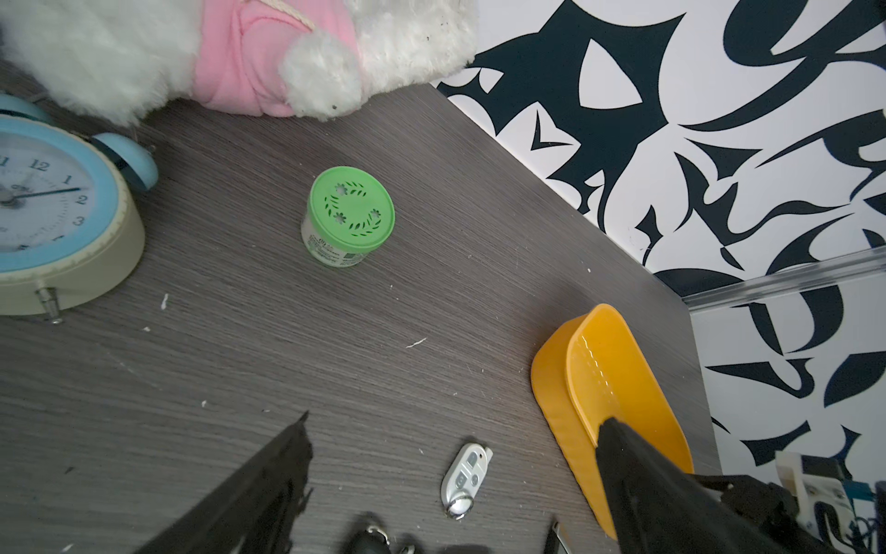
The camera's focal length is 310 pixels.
From which side of the photo should a sideways-moving cover start so that the blue clock at 84,195 stays visible longer than the teddy at 281,58, right or left? Return JSON. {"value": "right"}
If you're looking at the blue clock at 84,195 in the image and want to look at the teddy at 281,58 next, which way do you shift your gaze, left or right? Return JSON. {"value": "right"}
With a dark bar growing down from the image's top, would the blue clock at 84,195 stay uncovered longer than the teddy at 281,58? Return JSON. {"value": "yes"}
